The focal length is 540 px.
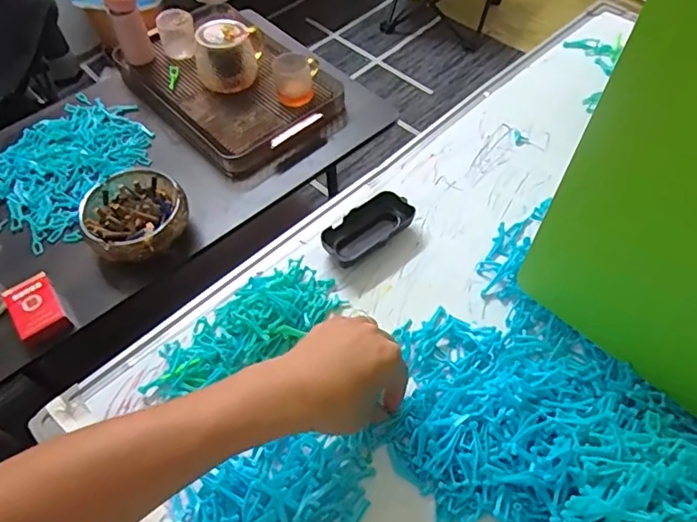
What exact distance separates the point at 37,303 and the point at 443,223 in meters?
0.524

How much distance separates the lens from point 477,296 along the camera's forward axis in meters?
0.569

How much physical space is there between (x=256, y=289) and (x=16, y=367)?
1.168 ft

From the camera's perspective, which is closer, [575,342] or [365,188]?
[575,342]

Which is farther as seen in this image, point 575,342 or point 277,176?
point 277,176

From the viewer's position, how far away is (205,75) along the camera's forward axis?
0.890 meters

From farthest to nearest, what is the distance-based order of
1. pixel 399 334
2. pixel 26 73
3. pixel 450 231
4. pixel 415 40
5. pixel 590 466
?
pixel 415 40
pixel 26 73
pixel 450 231
pixel 399 334
pixel 590 466

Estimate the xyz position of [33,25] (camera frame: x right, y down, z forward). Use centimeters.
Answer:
(-59.8, -44.7, 102.1)

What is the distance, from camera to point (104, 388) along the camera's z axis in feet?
1.677

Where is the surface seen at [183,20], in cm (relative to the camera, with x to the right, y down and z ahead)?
(-28.8, -42.1, 94.0)

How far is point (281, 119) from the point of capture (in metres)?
0.876

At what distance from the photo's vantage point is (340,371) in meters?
0.385

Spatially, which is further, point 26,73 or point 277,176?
point 26,73

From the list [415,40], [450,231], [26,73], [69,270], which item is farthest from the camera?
[415,40]

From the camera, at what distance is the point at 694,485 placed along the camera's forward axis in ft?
1.275

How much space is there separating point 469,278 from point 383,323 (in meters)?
0.110

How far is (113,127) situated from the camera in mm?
901

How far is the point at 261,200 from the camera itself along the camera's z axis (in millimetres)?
815

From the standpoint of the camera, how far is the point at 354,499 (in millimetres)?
444

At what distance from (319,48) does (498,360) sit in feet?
4.644

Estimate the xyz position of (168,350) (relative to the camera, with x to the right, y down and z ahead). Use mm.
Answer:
(-177, 88, 530)

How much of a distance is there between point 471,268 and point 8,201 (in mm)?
688

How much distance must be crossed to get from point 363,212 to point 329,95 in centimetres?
35.8
